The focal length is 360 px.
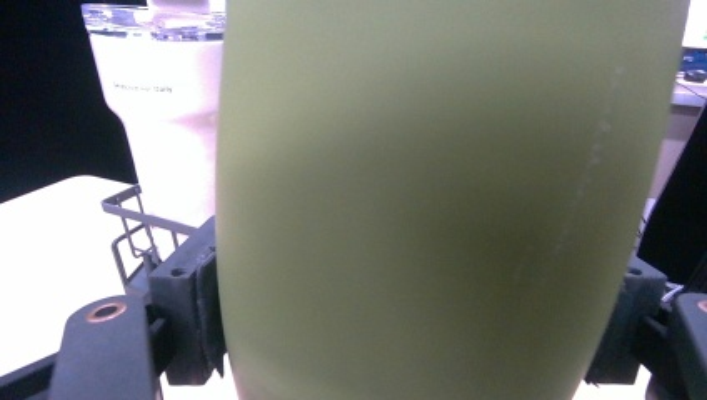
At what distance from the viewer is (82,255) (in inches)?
16.11

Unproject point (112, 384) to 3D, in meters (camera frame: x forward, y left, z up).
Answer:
(0.050, 0.033, -0.025)

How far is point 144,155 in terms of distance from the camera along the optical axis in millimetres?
278

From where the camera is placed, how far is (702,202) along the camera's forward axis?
105.2 cm

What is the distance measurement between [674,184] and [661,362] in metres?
1.350

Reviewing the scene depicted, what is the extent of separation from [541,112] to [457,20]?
15 millimetres

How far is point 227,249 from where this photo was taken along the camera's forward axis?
62 millimetres

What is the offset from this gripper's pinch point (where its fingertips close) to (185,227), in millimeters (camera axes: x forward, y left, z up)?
(173, 141, -15)

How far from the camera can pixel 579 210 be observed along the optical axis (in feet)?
0.154

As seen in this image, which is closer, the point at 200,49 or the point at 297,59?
the point at 297,59

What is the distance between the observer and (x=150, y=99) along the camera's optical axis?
0.803 feet

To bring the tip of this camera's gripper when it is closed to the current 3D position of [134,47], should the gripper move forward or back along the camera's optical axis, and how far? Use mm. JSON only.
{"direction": "forward", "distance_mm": 119}

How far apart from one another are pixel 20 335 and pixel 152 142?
215 mm

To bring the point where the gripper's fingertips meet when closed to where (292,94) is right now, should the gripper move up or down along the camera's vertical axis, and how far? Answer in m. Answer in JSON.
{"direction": "up", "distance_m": 0.021}

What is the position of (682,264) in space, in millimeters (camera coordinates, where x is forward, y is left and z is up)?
(1142, -1047, -204)

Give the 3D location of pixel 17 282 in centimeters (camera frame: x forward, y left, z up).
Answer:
(36.6, 34.1, -8.4)

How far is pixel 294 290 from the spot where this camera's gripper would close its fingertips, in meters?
0.059

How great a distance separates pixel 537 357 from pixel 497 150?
3.5 cm

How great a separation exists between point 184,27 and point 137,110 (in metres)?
0.065

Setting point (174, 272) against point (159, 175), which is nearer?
point (174, 272)

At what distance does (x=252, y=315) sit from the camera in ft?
0.205

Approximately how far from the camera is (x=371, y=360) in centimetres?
5.6

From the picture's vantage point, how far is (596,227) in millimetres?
49

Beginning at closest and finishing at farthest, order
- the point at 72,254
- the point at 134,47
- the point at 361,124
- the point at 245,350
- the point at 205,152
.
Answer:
the point at 361,124 < the point at 245,350 < the point at 134,47 < the point at 205,152 < the point at 72,254

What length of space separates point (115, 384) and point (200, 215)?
0.890ft

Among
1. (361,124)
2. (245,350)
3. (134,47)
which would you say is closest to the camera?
(361,124)

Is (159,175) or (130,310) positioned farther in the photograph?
(159,175)
